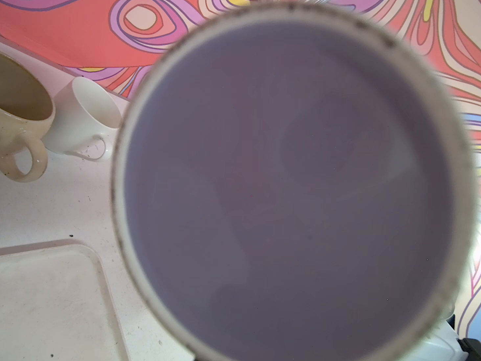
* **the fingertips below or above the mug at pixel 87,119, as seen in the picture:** below
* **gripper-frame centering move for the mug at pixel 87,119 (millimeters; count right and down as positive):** [-215, -28]
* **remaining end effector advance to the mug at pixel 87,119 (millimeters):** 255
